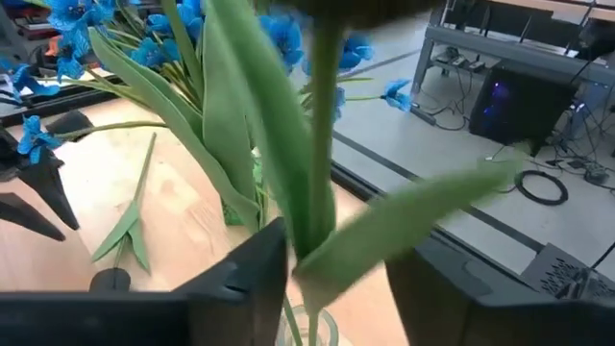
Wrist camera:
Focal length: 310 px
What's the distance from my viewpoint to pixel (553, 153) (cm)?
204.5 cm
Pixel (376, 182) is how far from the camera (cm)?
178.2 cm
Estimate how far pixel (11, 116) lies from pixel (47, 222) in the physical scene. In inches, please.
13.7 in
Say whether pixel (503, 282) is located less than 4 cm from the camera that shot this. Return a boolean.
false
